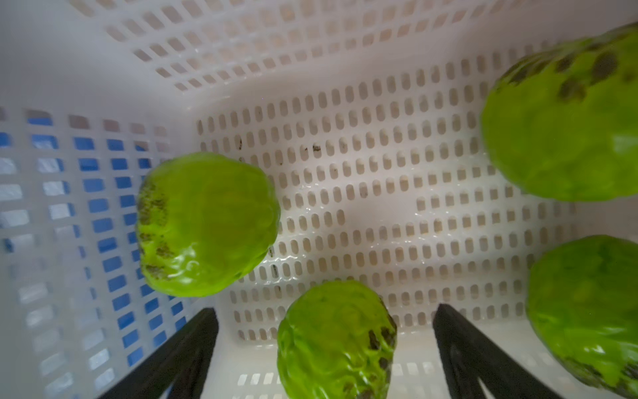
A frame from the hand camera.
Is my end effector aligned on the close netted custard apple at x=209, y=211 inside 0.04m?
no
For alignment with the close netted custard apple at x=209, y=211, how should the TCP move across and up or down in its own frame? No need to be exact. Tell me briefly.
Move 0.05m left and 0.04m up.
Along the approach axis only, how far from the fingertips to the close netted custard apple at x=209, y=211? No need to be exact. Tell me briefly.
Around 0.03m forward.
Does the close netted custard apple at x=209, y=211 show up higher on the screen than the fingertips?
Yes.
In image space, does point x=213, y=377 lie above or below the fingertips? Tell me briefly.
Point x=213, y=377 appears below the fingertips in the photo.
